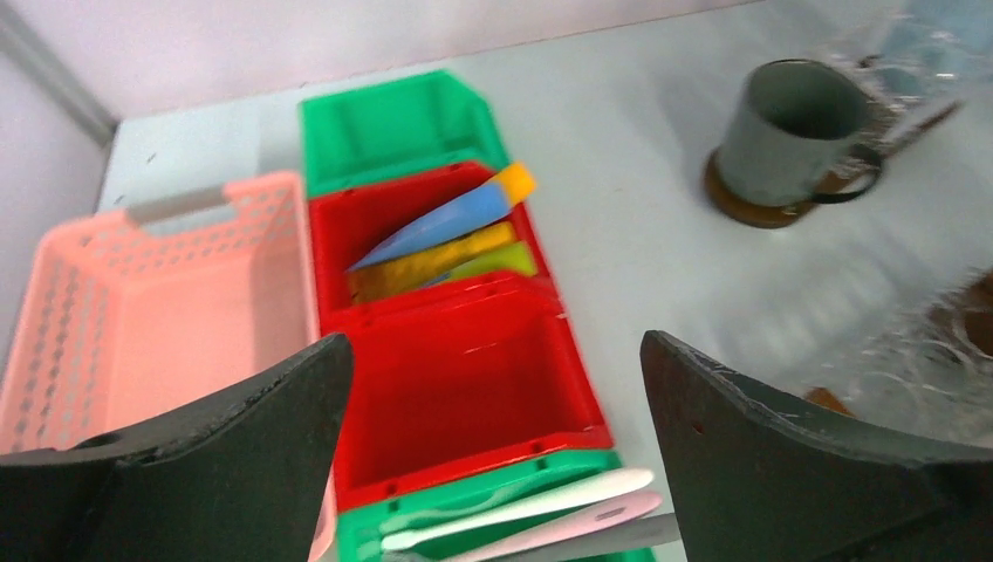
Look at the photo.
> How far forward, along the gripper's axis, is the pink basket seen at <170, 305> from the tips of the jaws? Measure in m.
Roughly 0.194 m.
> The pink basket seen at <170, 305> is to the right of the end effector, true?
no
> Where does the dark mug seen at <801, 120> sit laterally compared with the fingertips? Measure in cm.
Around 25.8 cm right.
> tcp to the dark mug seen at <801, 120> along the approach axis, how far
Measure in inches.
Close to 11.7 in.
